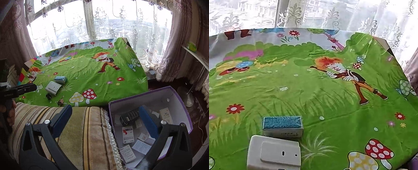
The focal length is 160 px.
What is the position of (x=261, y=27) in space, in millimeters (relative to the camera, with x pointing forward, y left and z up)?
(633, 221, 253)

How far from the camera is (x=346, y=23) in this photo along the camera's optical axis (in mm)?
764

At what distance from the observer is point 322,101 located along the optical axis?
36.9 cm

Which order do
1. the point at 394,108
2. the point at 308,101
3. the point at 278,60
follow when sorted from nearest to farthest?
the point at 308,101, the point at 394,108, the point at 278,60

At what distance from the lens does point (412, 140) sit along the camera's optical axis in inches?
12.11

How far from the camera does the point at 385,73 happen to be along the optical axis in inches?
19.59

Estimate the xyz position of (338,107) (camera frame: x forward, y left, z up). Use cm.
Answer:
(36.2, -5.7, -5.1)

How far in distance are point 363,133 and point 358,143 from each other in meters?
0.031

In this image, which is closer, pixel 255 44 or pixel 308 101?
pixel 308 101

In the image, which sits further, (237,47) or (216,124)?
(237,47)

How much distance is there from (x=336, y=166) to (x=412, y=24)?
3.493ft

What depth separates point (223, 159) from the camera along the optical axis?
217 mm

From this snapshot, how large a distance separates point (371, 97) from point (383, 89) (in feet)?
0.239

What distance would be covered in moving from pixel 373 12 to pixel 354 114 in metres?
0.670

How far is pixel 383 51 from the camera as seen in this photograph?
510mm

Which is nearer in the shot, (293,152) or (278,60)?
(293,152)

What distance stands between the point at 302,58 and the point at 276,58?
0.090m

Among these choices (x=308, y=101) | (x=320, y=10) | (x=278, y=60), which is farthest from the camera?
(x=320, y=10)

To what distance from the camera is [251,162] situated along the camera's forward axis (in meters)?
0.198

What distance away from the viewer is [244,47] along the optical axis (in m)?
0.544

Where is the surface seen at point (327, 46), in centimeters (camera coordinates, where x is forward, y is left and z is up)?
(64.3, -5.1, 15.7)

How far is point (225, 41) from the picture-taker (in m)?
0.527
